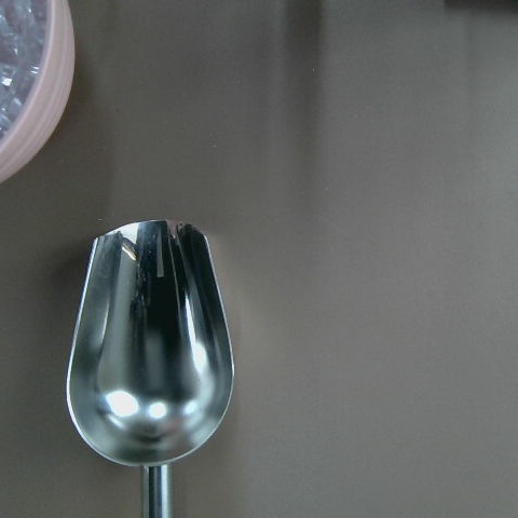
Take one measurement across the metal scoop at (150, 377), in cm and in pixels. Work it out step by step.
Physical span ≈ 14.8 cm
Opposite edges: (136, 465), (175, 223)
Apparent span = sqrt((175 - 136)^2 + (465 - 223)^2) = 245 px
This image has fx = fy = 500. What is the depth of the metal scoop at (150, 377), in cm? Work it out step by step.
Depth = focal length * physical span / apparent span = 500 * 14.8 / 245 = 30.2 cm
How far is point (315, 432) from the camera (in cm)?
34.2
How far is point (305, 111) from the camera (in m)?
0.337
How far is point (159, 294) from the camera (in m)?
0.315
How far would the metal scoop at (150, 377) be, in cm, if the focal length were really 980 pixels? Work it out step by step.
Depth = focal length * physical span / apparent span = 980 * 14.8 / 245 = 59.2 cm
